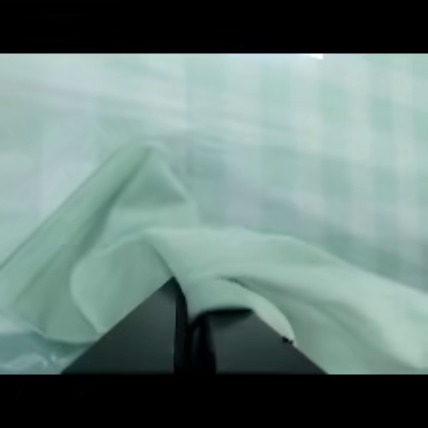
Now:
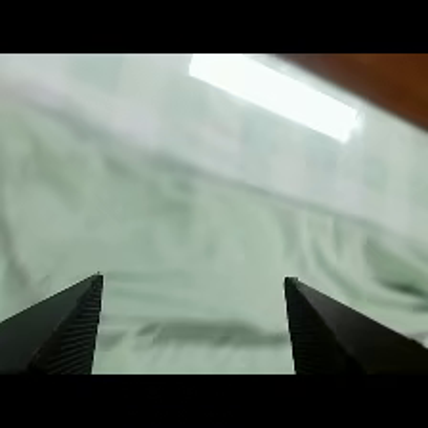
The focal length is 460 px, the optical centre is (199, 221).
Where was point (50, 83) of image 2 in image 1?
out of view
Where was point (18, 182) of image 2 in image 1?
out of view
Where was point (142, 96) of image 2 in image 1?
out of view
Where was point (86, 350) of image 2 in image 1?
on the gripper
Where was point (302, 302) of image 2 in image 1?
on the gripper
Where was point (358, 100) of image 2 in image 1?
out of view
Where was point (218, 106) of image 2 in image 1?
out of view
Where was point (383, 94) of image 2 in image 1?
out of view
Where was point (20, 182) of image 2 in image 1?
out of view
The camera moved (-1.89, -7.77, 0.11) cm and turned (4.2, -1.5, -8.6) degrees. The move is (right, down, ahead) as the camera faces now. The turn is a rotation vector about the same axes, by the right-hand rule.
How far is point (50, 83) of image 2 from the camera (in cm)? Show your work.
Match in image 1: out of view, so can't triangulate
Depth ≈ 31.6 cm
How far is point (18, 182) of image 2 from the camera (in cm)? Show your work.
Match in image 1: out of view, so can't triangulate
Depth ≈ 30.0 cm
